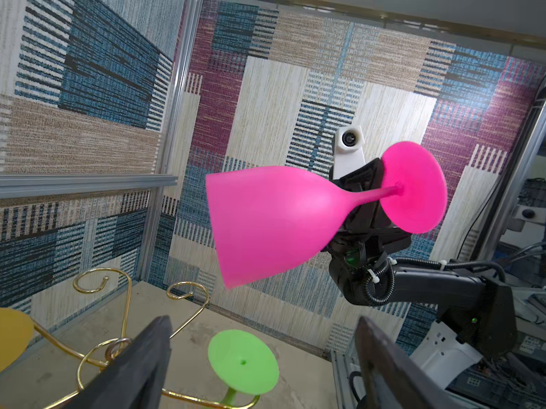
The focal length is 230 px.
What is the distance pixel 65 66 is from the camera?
1.355 ft

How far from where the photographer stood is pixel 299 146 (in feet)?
2.368

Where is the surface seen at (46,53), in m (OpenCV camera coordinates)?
(-0.404, -0.253, 0.380)

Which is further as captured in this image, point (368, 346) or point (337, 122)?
point (337, 122)

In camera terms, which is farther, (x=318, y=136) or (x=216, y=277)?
(x=216, y=277)

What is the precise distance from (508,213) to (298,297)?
24.80 inches

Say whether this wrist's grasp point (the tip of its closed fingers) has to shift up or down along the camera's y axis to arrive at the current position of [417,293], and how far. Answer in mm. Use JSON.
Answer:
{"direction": "down", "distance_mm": 86}

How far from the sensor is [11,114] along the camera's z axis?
0.362 meters

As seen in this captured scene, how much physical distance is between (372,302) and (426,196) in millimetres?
229

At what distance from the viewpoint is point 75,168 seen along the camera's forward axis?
50.6cm

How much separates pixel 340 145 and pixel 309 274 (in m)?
0.548

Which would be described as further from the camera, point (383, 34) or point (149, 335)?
point (383, 34)

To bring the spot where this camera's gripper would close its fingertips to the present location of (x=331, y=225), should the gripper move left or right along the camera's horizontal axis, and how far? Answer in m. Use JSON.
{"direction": "right", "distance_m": 0.048}

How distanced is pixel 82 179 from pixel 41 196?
0.102 metres

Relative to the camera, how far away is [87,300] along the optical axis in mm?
655

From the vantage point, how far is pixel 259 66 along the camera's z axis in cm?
70.5

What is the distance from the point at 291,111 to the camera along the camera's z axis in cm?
70.9

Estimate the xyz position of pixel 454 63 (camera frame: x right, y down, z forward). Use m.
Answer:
(0.489, -0.359, 0.637)

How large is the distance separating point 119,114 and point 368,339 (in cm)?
70.4

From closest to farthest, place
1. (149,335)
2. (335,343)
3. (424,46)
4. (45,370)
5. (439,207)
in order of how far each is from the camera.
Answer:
1. (149,335)
2. (439,207)
3. (45,370)
4. (424,46)
5. (335,343)

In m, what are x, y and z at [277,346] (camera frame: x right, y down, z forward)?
(0.013, 0.420, 0.742)

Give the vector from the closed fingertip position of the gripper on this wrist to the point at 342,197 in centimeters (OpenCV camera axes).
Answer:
(5.9, -5.3, 8.4)

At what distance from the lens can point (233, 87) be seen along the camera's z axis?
0.728 meters

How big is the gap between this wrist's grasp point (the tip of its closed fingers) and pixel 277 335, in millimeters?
821

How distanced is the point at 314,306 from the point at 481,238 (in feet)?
1.704

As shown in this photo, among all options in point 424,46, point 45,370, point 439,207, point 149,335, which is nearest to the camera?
point 149,335

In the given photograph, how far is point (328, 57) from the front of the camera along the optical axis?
26.40 inches
